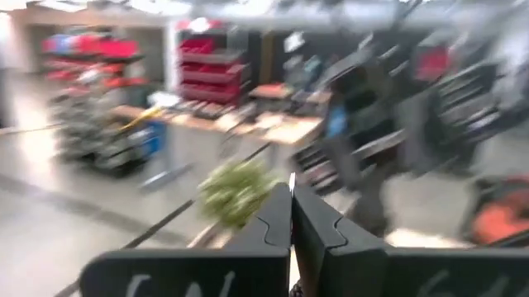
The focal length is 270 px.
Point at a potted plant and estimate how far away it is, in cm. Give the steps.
Pixel: (235, 188)
Edge pixels: (211, 217), (259, 162)
Size in the image = √((259 − 211)² + (217 − 162)²) = 73 px
True size ≈ 16.6 cm
Depth = focal length × true size / size in the image = 270 × 16.6 / 73 = 61.4 cm
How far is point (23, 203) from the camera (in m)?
2.26
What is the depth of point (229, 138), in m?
2.03
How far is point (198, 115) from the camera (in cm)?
224.4
